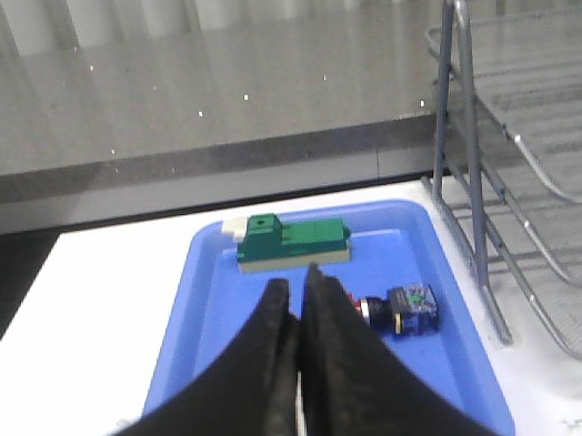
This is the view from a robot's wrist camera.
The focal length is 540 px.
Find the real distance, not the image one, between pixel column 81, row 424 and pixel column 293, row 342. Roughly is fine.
0.41 metres
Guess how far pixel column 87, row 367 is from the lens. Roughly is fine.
0.51 metres
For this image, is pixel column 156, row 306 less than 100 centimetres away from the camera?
yes
